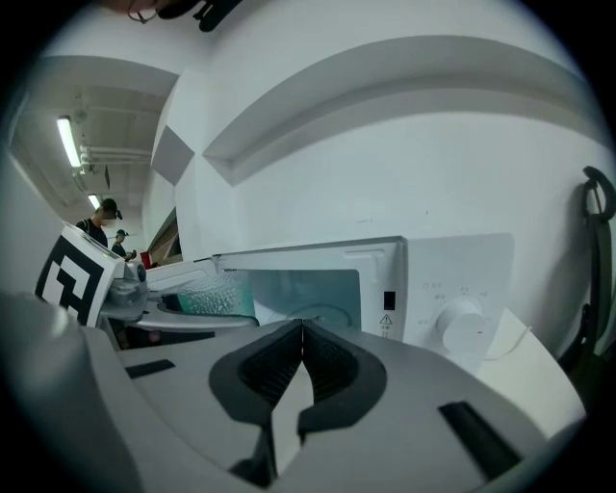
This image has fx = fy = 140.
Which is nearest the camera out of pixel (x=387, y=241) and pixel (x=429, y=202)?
Pixel (x=387, y=241).
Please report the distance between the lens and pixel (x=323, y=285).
45.6 cm.
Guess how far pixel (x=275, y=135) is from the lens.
49.4 cm.
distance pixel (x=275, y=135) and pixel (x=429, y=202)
58.8 cm.
